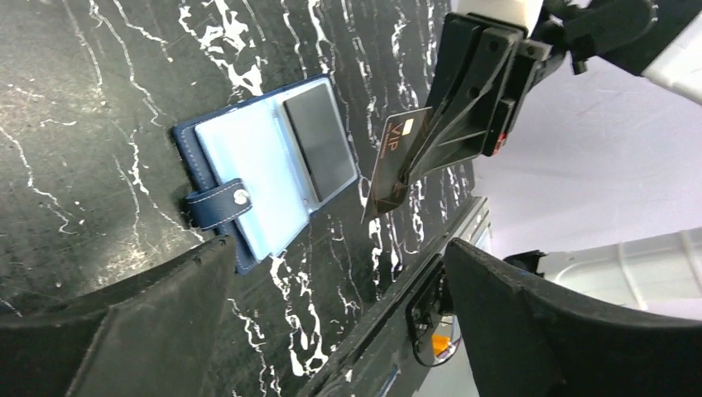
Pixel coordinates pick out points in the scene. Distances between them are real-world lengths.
Between the point at 112,351 and the point at 464,271, the distance is 0.106 m.
Measured point to point, the point at 615,131 and the point at 633,38 are 0.384 m apart.
Comparing the point at 633,38 and the point at 412,238, the more distant object is the point at 412,238.
From where the picture was taken, the point at 464,271 is about 0.128 m away.
In the comparison between the point at 289,277 and the point at 615,131, the closer to the camera is the point at 289,277.
Measured from the camera, the point at 89,107 sits behind the point at 112,351 by 0.099 m.
